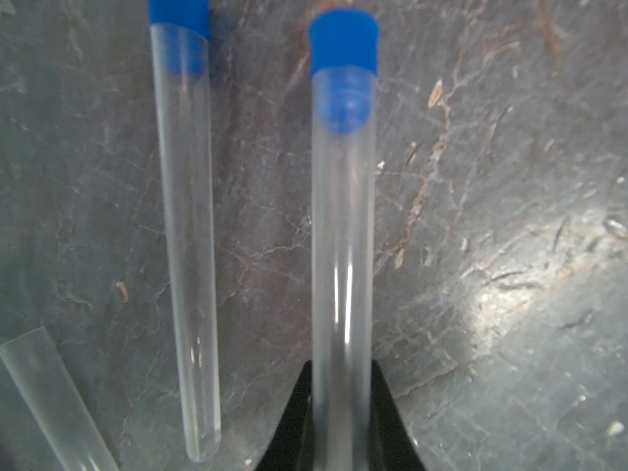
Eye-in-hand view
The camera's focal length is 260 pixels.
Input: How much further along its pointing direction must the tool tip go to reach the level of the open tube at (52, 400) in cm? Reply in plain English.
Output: The gripper's remaining advance to be level with the open tube at (52, 400) is 2.0 centimetres.
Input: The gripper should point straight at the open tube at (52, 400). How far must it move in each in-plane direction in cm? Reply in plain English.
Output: Before approaching the open tube at (52, 400), the arm must first move 14.6 centimetres to the left and 4.5 centimetres down.
